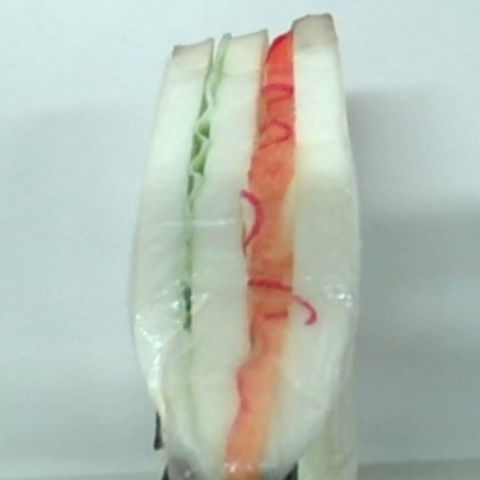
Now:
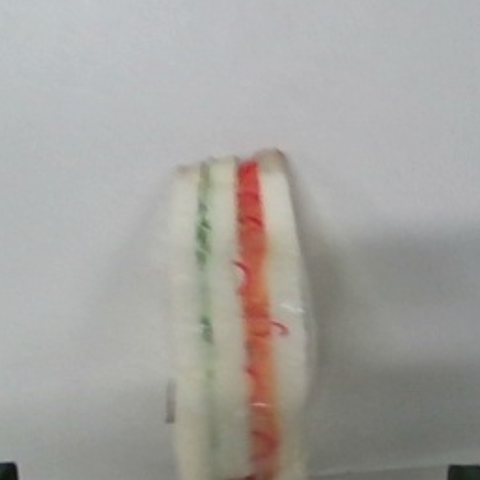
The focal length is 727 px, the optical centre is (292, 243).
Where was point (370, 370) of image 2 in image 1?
[441, 355]
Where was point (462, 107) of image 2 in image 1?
out of view
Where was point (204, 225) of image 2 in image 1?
moved
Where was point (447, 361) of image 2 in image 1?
out of view
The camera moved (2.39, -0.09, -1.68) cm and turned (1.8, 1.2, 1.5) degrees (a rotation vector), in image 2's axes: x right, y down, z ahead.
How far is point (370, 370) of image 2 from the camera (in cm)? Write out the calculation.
Same point in image 1: (441, 355)
Lens distortion: small
Corrected for the turn = (441, 355) rotated by (-1.8, -1.2, -1.5) degrees = (429, 374)
Shift in x = 429 - 370 = 59 px
Pixels from centre = 429 - 292 = 137 px
Depth = (focal length * move right - pixels from centre * move ahead) / shift = (727 * 2.39 - 137 * (-1.68)) / 59 = (1737.53 - (-230.16)) / 59 = 1967.69 / 59 = 33.4 cm
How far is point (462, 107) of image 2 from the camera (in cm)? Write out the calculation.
Same point in image 1: out of view, so can't triangulate
Estimated depth ~ 31.1 cm
